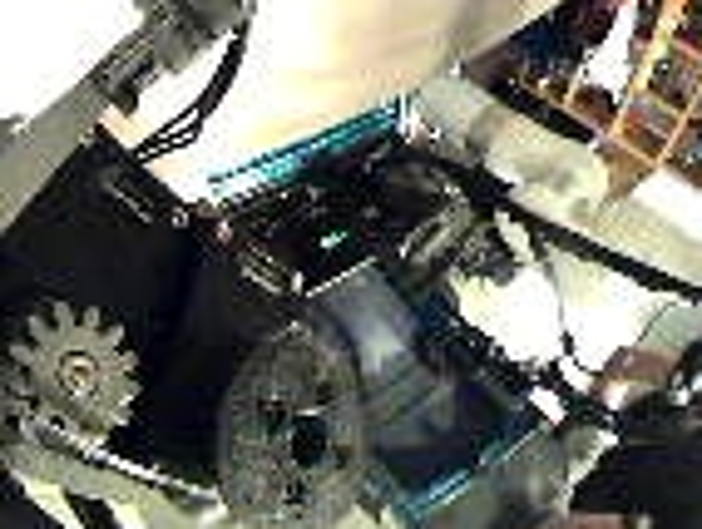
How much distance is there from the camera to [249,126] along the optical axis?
325 millimetres

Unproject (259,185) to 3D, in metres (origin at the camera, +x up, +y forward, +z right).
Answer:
(0.107, 0.550, -0.131)

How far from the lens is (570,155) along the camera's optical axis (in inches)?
18.47

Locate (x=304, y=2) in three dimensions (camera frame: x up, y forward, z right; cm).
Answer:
(19.4, 24.1, -3.6)

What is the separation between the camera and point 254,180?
534 mm

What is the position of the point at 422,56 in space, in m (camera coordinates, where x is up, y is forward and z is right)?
(0.223, 0.386, 0.088)

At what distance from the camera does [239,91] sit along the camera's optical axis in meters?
0.28

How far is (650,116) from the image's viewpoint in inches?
81.83

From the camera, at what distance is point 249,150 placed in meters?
0.35

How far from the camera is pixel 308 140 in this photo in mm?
533

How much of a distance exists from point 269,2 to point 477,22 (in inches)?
12.12

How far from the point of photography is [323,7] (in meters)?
0.26

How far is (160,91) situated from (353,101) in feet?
0.68

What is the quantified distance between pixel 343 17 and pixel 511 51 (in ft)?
7.82

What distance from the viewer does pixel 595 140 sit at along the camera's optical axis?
239.0cm
